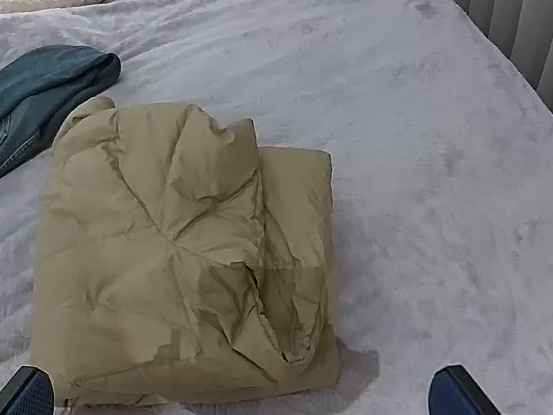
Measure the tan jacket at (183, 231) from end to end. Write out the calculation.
Physical span ≈ 27.5 cm
Edge pixels: (182, 104), (185, 402)
Apparent span = sqrt((185 - 182)^2 + (402 - 104)^2) = 298 px
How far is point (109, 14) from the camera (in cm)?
93.9
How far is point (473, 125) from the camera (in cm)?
54.6
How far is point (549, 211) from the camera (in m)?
0.45
